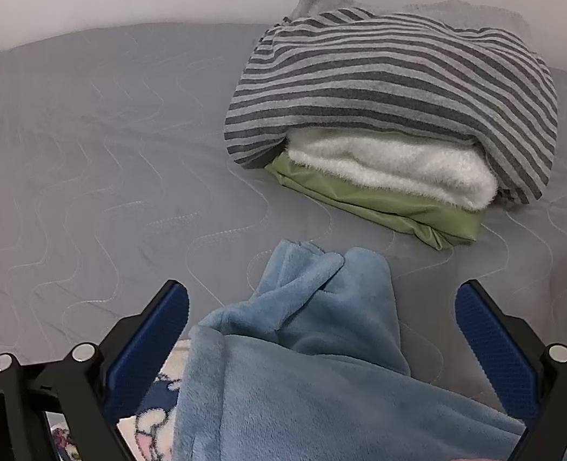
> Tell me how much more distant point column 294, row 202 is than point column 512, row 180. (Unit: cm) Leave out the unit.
12.7
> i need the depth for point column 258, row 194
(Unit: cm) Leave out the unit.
48.8
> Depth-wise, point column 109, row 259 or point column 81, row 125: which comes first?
point column 109, row 259
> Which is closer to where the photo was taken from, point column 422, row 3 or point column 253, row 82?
point column 253, row 82
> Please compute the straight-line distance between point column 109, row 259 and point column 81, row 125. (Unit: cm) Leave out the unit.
27.5
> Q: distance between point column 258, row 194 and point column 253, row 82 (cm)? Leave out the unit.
16.3
